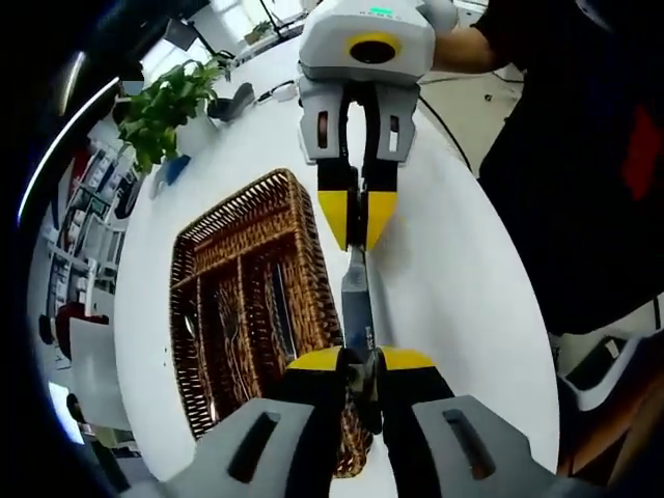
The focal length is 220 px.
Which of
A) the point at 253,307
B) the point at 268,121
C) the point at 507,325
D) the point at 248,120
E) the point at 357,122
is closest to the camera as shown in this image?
the point at 507,325

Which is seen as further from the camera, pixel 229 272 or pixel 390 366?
pixel 229 272

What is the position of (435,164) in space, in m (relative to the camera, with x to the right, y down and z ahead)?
(0.107, -0.119, 0.255)

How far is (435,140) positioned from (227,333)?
1.293 feet

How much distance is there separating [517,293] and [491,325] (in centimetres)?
4.6

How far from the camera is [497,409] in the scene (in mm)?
144

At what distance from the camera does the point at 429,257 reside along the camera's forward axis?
0.220 metres

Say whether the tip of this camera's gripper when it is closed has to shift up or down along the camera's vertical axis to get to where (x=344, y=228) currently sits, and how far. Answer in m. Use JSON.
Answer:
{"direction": "up", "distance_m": 0.069}

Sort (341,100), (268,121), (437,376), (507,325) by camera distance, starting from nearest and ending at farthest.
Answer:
1. (437,376)
2. (341,100)
3. (507,325)
4. (268,121)

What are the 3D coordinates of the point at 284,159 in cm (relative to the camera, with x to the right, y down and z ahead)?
(-11.7, -16.4, 33.6)

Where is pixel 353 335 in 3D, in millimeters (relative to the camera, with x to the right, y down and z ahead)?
(0, 51, 133)

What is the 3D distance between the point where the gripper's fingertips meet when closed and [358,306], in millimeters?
24

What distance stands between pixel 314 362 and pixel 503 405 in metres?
0.208

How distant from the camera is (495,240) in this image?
8.06 inches

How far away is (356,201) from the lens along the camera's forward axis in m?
0.161

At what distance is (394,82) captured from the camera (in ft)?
0.375

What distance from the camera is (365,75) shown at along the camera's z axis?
0.346 feet

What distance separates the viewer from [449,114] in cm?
117.1

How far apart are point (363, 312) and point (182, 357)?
0.971ft

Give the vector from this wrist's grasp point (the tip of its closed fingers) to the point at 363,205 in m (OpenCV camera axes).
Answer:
(0.010, -0.087, 0.033)

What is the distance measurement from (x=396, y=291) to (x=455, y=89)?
189.0 centimetres

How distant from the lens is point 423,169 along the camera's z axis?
25.7 cm

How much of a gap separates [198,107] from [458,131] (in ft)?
4.480

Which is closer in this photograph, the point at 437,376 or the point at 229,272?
the point at 437,376

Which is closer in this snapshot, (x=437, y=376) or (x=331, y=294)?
(x=437, y=376)

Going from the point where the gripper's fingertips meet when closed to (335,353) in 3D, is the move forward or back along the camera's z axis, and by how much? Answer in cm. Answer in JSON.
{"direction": "back", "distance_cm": 2.4}

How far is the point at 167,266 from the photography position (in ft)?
1.156
